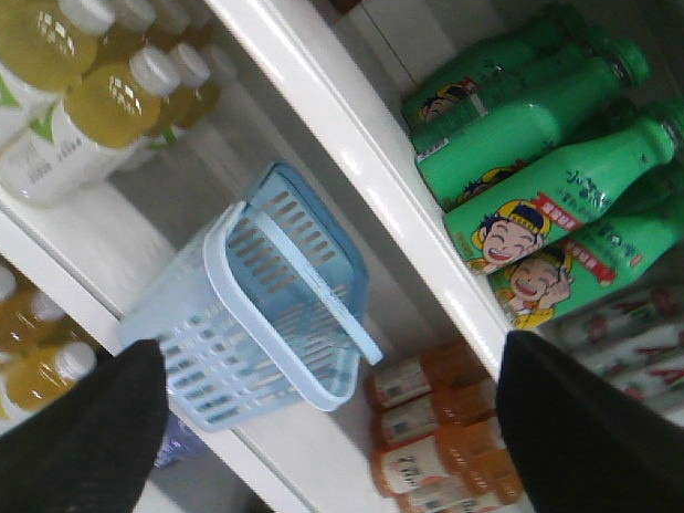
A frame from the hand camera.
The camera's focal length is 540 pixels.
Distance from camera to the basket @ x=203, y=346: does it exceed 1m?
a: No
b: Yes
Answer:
a
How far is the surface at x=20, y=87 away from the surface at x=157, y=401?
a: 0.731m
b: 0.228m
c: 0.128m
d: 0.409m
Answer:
d
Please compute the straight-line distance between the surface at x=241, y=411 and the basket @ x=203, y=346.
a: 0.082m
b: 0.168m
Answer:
a
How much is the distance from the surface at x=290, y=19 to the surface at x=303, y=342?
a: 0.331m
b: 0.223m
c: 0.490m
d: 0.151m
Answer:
a
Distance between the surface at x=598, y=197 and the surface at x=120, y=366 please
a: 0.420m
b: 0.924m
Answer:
a
